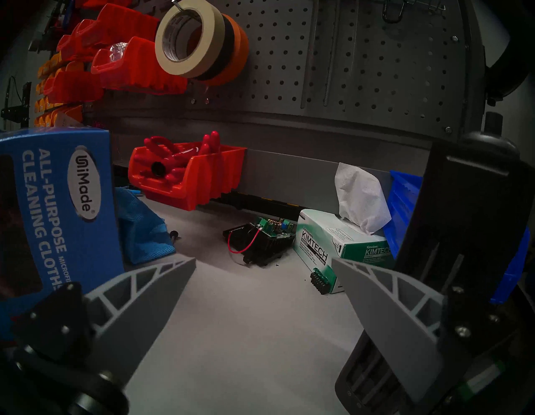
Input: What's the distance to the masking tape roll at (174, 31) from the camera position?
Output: The depth is 0.266 m.
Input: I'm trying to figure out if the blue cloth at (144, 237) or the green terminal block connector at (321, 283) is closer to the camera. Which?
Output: The green terminal block connector is closer to the camera.
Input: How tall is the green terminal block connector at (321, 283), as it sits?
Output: It's 0.020 m tall.
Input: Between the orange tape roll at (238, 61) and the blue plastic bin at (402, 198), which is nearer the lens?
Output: The blue plastic bin is nearer the lens.
